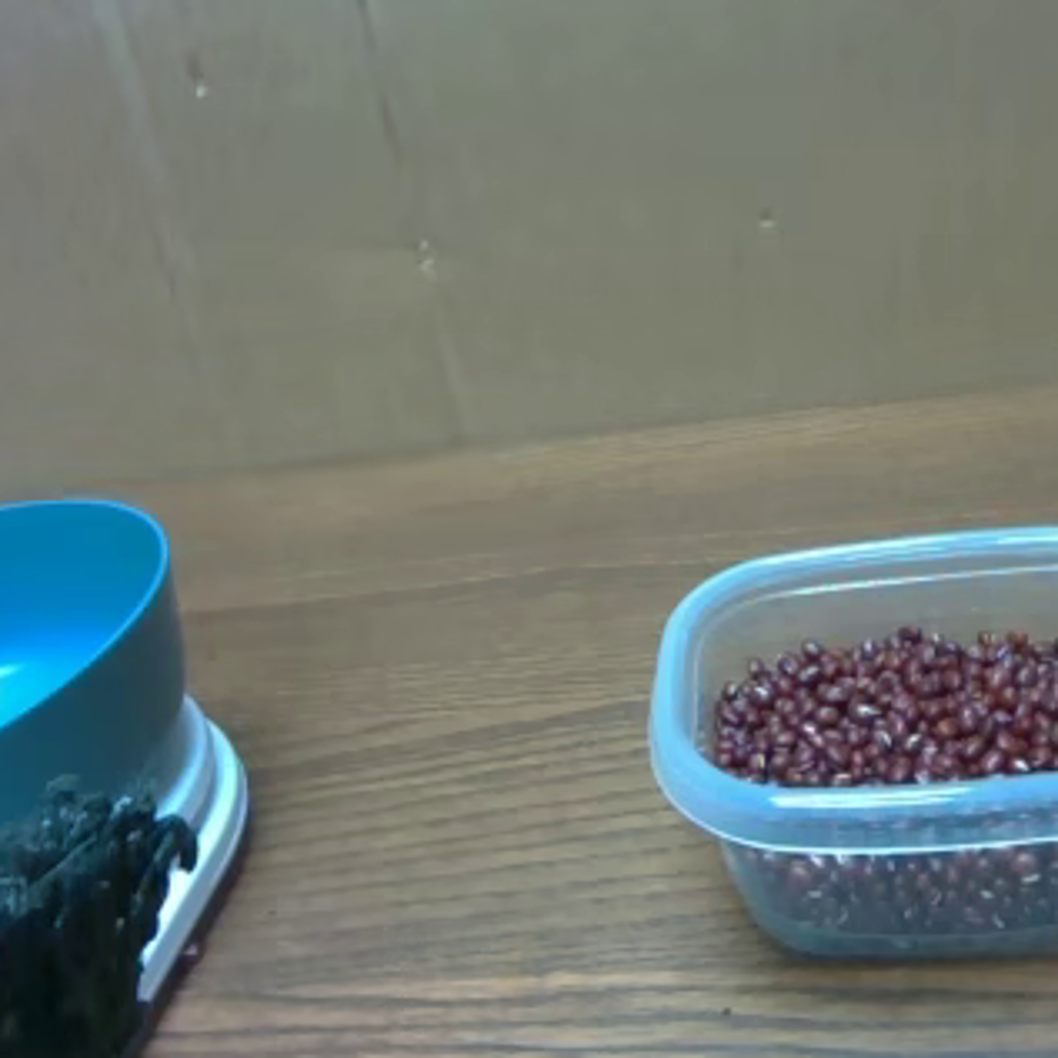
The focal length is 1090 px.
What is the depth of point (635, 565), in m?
0.495
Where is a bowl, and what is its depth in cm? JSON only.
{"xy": [1026, 862], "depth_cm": 25.4}
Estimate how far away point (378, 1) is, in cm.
54.5
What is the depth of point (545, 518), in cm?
54.8
